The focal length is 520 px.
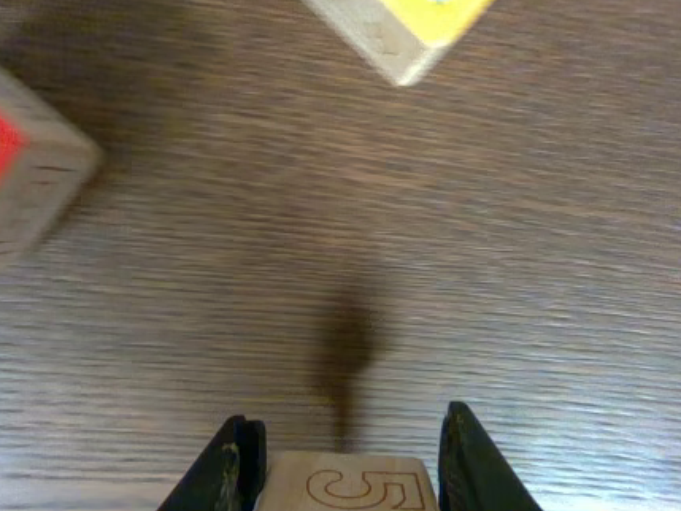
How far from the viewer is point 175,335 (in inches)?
4.40

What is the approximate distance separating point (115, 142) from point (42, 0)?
0.031 metres

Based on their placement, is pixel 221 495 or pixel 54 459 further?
pixel 54 459

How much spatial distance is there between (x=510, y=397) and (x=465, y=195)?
0.156ft

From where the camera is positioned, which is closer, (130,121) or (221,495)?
(221,495)

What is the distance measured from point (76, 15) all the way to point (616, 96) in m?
0.116

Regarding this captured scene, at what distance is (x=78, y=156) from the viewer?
3.83 inches

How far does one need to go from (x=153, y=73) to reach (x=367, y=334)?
71 mm

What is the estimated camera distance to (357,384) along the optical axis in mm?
115

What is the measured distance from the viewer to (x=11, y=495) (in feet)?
0.370

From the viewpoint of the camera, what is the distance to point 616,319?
0.118 m

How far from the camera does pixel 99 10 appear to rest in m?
0.105

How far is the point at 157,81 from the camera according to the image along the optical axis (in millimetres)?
107

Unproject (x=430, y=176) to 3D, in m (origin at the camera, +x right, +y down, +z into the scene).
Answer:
(0.020, -0.017, 0.112)

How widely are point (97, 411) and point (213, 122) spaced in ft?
0.223

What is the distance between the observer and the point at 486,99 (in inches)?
4.38

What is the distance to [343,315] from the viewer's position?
11.4cm

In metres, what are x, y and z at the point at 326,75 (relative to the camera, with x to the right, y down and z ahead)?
(-0.003, -0.038, 0.109)

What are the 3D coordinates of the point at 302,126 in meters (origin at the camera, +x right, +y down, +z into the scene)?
(-0.008, -0.027, 0.109)

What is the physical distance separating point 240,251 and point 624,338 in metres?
0.090

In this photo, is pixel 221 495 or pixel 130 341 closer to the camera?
pixel 221 495
